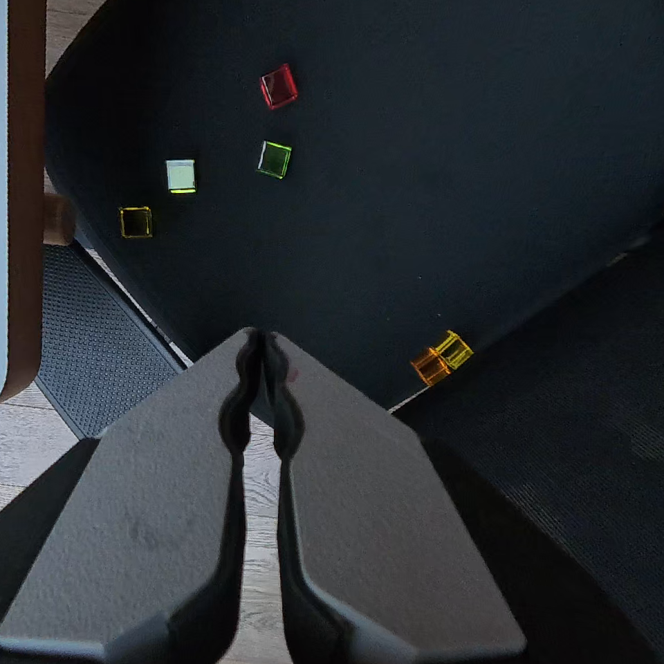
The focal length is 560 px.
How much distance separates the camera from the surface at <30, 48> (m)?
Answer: 0.218
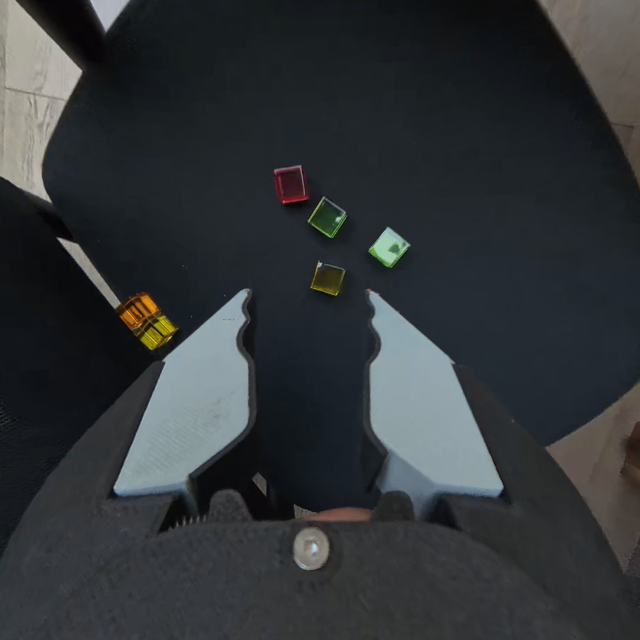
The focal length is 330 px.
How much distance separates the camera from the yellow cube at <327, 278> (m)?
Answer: 0.297
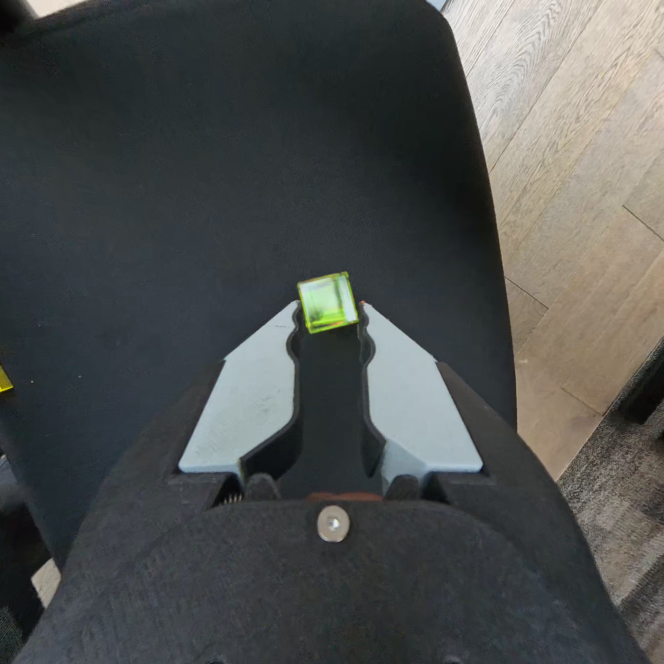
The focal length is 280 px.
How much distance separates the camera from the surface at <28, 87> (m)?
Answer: 0.177
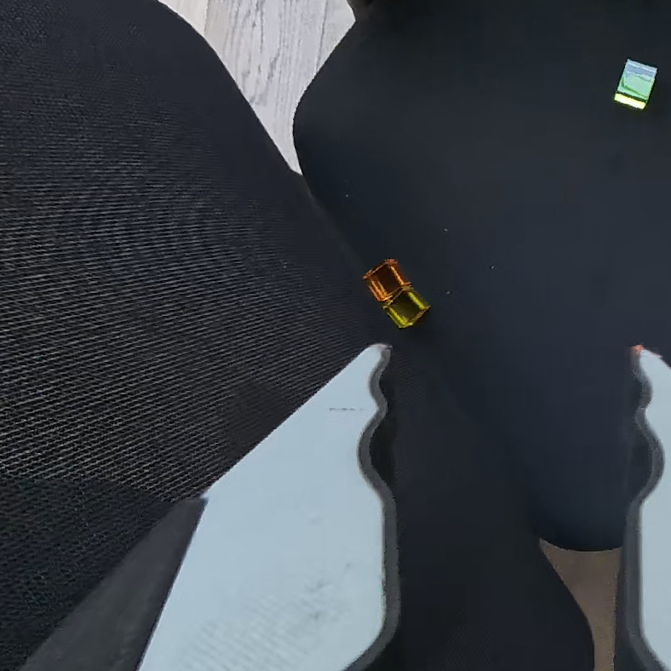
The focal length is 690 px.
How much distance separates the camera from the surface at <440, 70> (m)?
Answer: 0.564
